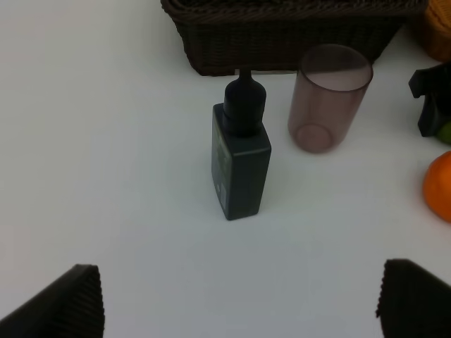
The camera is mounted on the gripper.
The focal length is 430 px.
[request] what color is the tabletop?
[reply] The tabletop is white.
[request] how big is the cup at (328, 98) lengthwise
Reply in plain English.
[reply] My estimate is 4 inches.
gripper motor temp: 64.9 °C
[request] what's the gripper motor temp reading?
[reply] The gripper motor is reading 64.9 °C.
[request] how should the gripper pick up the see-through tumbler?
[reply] gently, around its sides
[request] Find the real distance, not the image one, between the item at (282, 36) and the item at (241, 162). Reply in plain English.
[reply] Straight line: 8 inches.
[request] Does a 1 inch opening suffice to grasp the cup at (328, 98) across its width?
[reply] no
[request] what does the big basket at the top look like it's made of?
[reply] woven wicker or similar
